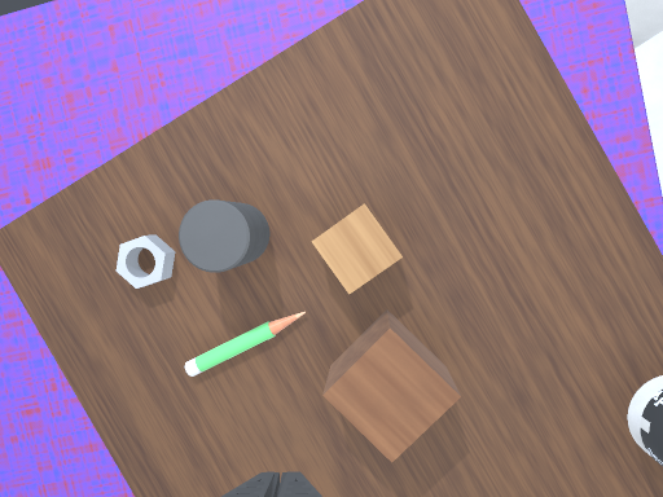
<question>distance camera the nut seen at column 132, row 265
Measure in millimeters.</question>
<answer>329 mm</answer>
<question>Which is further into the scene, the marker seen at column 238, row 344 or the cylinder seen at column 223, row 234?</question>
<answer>The marker</answer>
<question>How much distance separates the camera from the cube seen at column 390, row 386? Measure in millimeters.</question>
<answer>271 mm</answer>
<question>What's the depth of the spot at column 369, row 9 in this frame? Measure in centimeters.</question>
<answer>31.3 cm</answer>
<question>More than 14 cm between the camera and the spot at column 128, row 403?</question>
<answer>Yep</answer>
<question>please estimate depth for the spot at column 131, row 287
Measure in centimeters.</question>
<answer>33.9 cm</answer>
